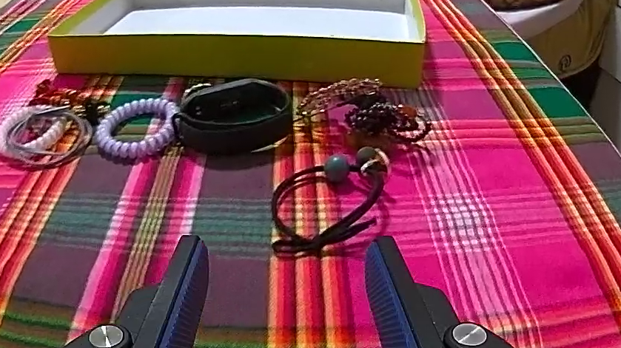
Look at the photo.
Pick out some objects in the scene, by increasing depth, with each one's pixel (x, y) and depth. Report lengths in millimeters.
1. black cord bracelet: [371, 163]; 211 mm
2. brown beaded bracelet: [372, 114]; 234 mm
3. purple coil hair tie: [155, 144]; 246 mm
4. black smart band: [237, 117]; 269 mm

